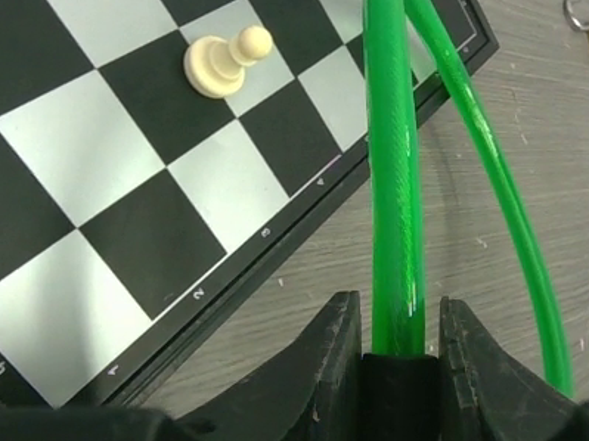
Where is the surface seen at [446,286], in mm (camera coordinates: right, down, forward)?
(80, 35, 326)

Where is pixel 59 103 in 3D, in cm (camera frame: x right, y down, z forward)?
(-6.6, -3.3, 19.9)

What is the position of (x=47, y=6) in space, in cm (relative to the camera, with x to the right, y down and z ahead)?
(-7.0, -6.2, 20.2)

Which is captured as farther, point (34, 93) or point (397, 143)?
point (34, 93)

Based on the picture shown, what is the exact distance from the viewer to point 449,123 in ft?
1.162

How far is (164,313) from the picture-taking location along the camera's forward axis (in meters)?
0.206

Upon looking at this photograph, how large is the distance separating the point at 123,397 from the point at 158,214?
0.056 m

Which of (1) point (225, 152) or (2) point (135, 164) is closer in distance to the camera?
(2) point (135, 164)

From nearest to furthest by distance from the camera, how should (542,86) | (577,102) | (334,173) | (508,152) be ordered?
(334,173)
(508,152)
(542,86)
(577,102)

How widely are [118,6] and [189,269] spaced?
0.087 metres

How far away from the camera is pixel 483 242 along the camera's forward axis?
1.161ft

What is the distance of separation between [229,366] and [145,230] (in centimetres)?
6.4

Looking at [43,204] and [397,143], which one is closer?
[397,143]

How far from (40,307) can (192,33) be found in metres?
0.105

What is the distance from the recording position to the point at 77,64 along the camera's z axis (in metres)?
0.204

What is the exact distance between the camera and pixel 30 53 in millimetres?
196

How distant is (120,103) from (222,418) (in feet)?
0.495

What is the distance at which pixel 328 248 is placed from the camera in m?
0.281

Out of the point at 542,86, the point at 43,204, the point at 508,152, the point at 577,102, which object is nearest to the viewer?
the point at 43,204

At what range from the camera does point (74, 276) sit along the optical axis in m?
0.192

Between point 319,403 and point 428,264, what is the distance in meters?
0.240

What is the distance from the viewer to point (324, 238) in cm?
28.0

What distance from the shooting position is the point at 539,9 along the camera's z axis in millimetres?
454
